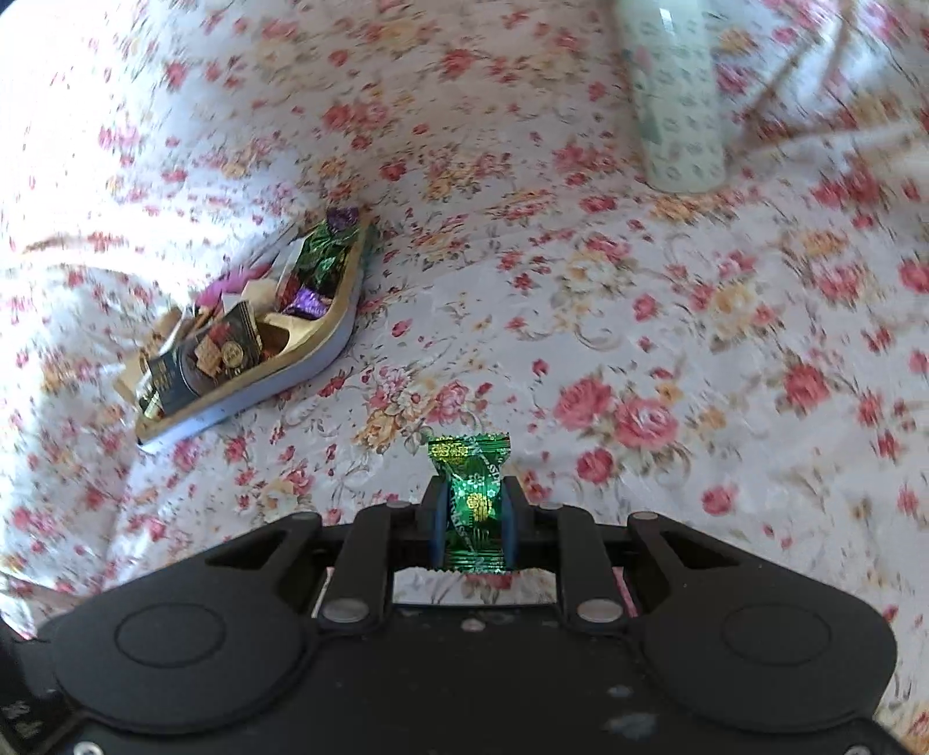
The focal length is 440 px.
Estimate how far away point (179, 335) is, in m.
0.367
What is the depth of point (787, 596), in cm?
4.9
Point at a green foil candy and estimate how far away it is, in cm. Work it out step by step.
Location: (469, 462)
Opposite edges: (468, 436), (472, 572)
Size in the image = √((472 - 468)² + (572 - 436)²) = 136 px
True size ≈ 4.0 cm
Depth = focal length · true size / size in the image = 440 · 4.0 / 136 = 12.9 cm
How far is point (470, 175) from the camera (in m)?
0.365
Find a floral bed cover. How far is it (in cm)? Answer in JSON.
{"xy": [720, 363], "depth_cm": 17.5}
